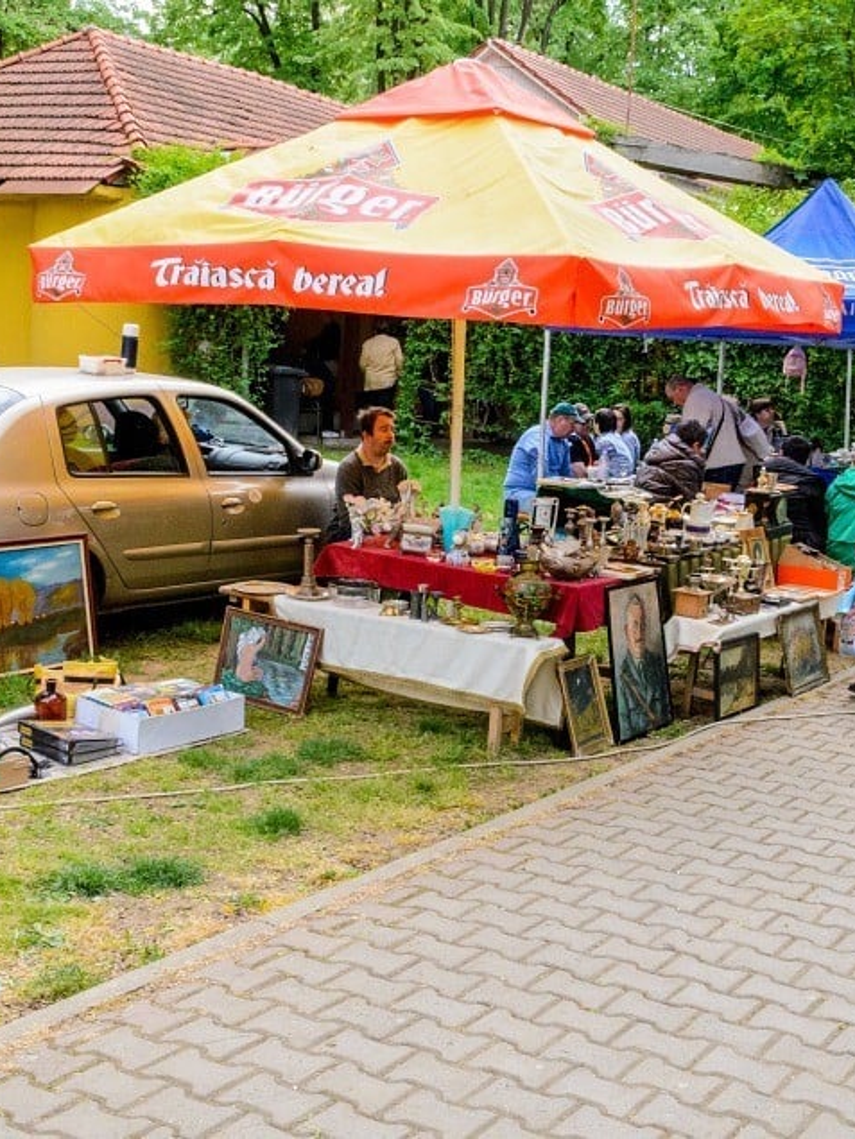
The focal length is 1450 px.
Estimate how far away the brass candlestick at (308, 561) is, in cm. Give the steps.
Endpoints: (309, 527), (309, 598)
True size ≈ 37.3 cm
Size in the image = 598 − 527 = 71 px
Depth = focal length × true size ÷ size in the image = 1450 × 37.3 ÷ 71 = 761.8 cm
